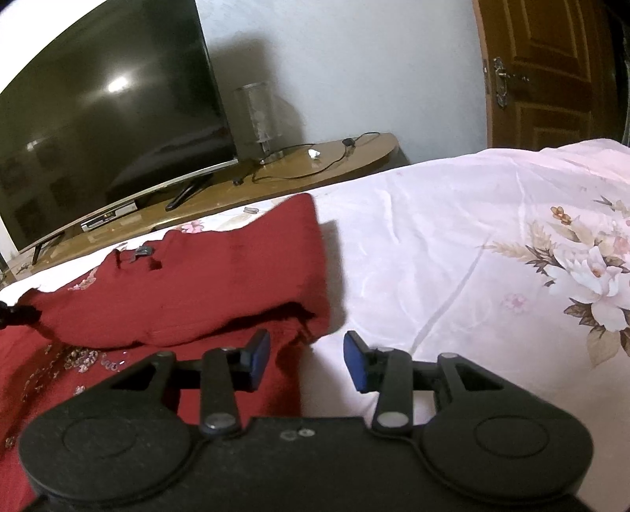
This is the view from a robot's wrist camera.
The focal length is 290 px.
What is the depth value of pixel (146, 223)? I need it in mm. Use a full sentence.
The distance between the lens and pixel (146, 223) is 759 millimetres.
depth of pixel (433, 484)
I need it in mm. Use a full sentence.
The z-distance from the camera to pixel (433, 484) is 37 millimetres.
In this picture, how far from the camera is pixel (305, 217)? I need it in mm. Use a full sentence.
Relative to the camera, pixel (305, 217) sits at a depth of 283 millimetres.
